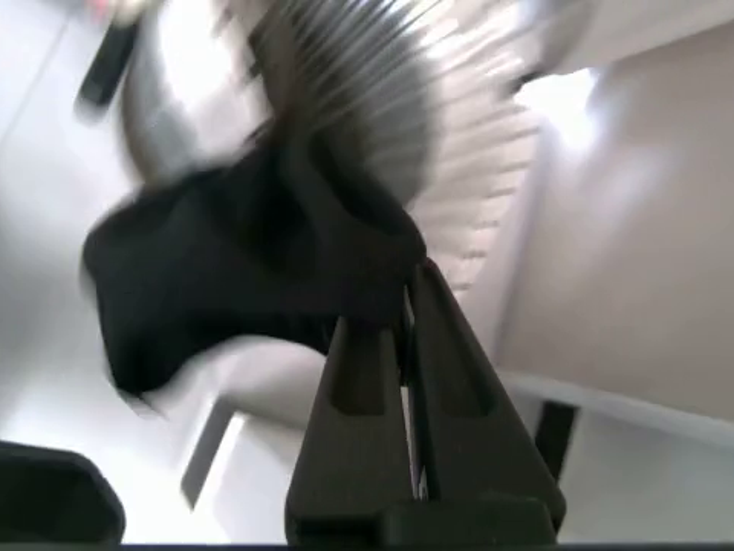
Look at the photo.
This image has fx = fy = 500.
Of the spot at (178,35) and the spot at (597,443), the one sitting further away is the spot at (597,443).
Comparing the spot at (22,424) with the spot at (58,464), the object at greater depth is the spot at (22,424).
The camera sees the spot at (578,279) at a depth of 41.2 inches.
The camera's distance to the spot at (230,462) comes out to 27.2 inches.
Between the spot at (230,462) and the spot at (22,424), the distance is 11.6 inches.
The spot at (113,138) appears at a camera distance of 28.0 inches.
